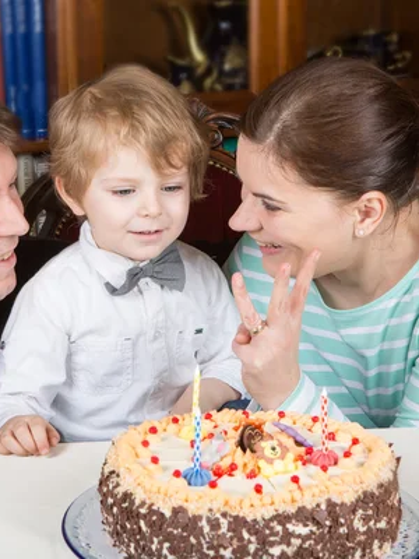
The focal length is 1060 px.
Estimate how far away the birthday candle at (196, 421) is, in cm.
109.9
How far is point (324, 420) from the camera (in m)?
1.149
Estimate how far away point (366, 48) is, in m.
2.945
